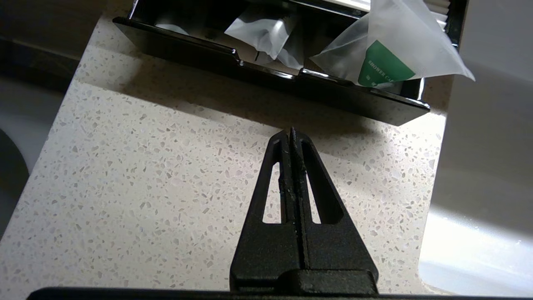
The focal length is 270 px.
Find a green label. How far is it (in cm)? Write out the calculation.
Position in the image: (389, 54)
Edge pixels: (369, 86), (395, 56)
Apparent size = sqrt((395 - 369)^2 + (86 - 56)^2) = 40 px
Physical size: about 2.2 cm
Depth = focal length * physical size / apparent size = 270 * 2.2 / 40 = 14.8 cm
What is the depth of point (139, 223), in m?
0.21
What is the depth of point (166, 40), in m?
0.18
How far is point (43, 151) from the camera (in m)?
0.22
